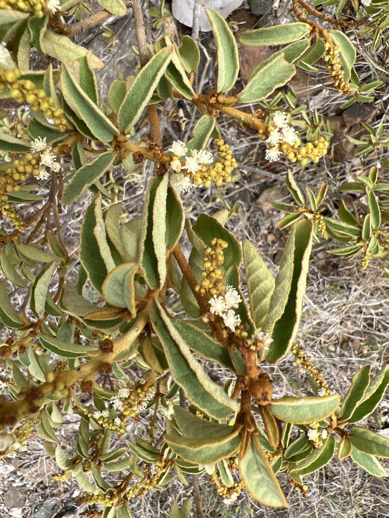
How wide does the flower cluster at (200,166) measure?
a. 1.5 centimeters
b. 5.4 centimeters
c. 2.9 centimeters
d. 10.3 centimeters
a

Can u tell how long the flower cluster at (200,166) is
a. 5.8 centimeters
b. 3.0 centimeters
b

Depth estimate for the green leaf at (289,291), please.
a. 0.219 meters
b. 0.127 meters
a

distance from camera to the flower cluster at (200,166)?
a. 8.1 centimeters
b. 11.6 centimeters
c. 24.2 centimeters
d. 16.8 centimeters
c

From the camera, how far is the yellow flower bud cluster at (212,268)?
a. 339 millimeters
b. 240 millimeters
b

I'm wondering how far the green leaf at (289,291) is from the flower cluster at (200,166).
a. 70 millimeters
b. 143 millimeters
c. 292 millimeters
a

